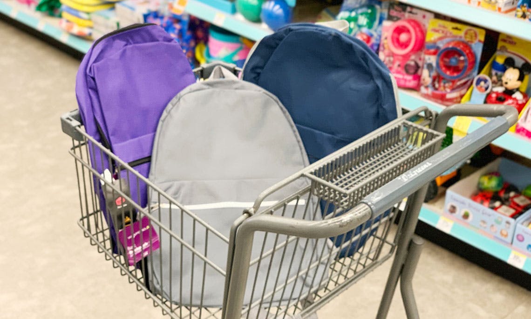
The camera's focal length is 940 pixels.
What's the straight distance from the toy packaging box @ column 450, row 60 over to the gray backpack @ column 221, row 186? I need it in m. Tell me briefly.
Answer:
Approximately 0.77 m.
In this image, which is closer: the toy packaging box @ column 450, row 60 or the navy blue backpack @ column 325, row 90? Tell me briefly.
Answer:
The navy blue backpack sits closer.
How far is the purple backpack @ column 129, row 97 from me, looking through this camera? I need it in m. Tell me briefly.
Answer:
1.70 m.
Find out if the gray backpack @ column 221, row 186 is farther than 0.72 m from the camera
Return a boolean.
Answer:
true
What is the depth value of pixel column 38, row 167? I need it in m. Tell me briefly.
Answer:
Approximately 2.65 m.
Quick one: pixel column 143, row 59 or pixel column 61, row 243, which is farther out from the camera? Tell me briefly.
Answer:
Pixel column 61, row 243 is the farther one.
